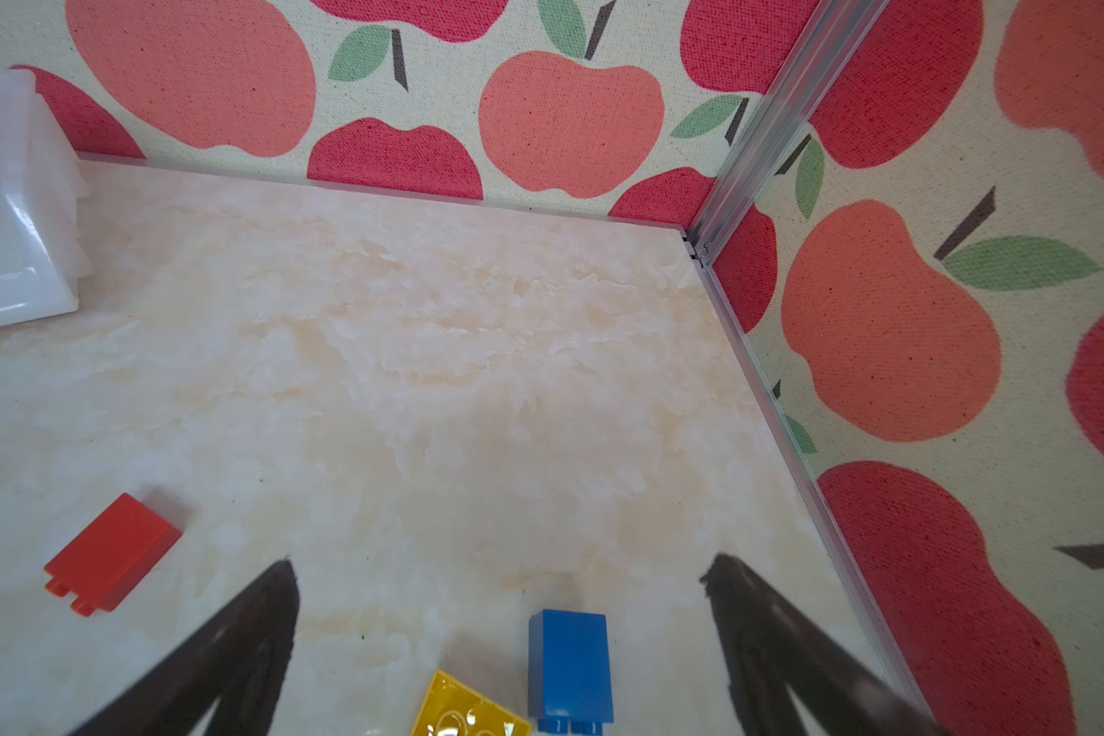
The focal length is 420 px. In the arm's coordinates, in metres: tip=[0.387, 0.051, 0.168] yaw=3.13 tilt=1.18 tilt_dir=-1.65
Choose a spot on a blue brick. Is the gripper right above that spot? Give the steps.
Blue brick: pixel (571, 664)
Where the gripper would land: (447, 662)
Error right in the image ≈ 0.054 m
Error up in the image ≈ -0.003 m
Image right, in the arm's axes = (cos(yaw), sin(yaw)) = (cos(3.13), sin(3.13)) = (-1.000, 0.012)
Image up, in the arm's axes = (-sin(yaw), cos(yaw)) = (-0.012, -1.000)
Move = error right × image right + error up × image up = 0.054 × (-1.000, 0.012) + (-0.003) × (-0.012, -1.000) = (-0.054, 0.004) m
Target = tip + move = (0.387, 0.051) + (-0.054, 0.004) = (0.333, 0.055) m
Distance to move = √((-0.054)² + 0.004²) = 0.054 m
Lined up (within 0.02 m)? 0.054 ≥ 0.02, so no
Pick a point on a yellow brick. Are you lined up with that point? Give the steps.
Yellow brick: pixel (468, 706)
Where the gripper would land: (447, 662)
Error right in the image ≈ 0.008 m
Error up in the image ≈ -0.017 m
Image right, in the arm's axes = (cos(yaw), sin(yaw)) = (cos(3.13), sin(3.13)) = (-1.000, 0.012)
Image up, in the arm's axes = (-sin(yaw), cos(yaw)) = (-0.012, -1.000)
Move = error right × image right + error up × image up = 0.008 × (-1.000, 0.012) + (-0.017) × (-0.012, -1.000) = (-0.008, 0.017) m
Target = tip + move = (0.387, 0.051) + (-0.008, 0.017) = (0.379, 0.068) m
Distance to move = √((-0.008)² + 0.017²) = 0.019 m
Lined up (within 0.02 m)? 0.019 < 0.02, so yes
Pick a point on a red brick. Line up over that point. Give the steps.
Red brick: pixel (111, 551)
Where the gripper would land: (447, 662)
Error right in the image ≈ -0.164 m
Error up in the image ≈ 0.038 m
Image right, in the arm's axes = (cos(yaw), sin(yaw)) = (cos(3.13), sin(3.13)) = (-1.000, 0.012)
Image up, in the arm's axes = (-sin(yaw), cos(yaw)) = (-0.012, -1.000)
Move = error right × image right + error up × image up = -0.164 × (-1.000, 0.012) + 0.038 × (-0.012, -1.000) = (0.164, -0.040) m
Target = tip + move = (0.387, 0.051) + (0.164, -0.040) = (0.551, 0.011) m
Distance to move = √(0.164² + (-0.040)²) = 0.169 m
Lined up before moving (within 0.02 m)? 0.169 ≥ 0.02, so no
